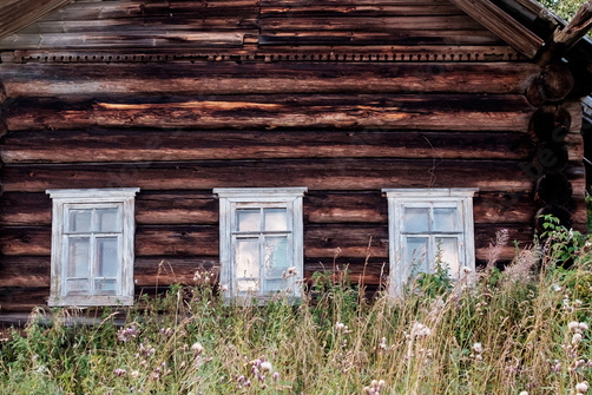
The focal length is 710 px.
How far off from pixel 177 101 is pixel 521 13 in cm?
396

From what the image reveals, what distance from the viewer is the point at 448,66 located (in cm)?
805

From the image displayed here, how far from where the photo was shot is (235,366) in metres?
4.43

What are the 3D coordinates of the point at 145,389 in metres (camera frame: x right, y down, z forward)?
(-0.80, 1.01, 3.84)

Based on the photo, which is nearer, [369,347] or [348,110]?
[369,347]

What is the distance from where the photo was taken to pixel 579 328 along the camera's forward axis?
4.18 meters

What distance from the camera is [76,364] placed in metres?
6.52

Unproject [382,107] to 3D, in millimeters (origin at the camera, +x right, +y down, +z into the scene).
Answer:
(968, -1009, 7978)

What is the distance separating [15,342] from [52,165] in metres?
2.32

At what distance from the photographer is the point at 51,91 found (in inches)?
310

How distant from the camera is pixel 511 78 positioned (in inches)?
317

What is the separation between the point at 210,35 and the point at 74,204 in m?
2.43

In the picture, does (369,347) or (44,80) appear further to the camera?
(44,80)

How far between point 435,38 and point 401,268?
2623mm

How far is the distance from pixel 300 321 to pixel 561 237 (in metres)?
2.75

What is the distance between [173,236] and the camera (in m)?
7.85

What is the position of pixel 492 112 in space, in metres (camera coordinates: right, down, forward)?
(2.19, -0.96, 8.02)

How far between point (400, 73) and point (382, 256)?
2.06m

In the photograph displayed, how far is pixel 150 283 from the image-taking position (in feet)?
25.6

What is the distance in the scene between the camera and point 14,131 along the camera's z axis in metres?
7.88
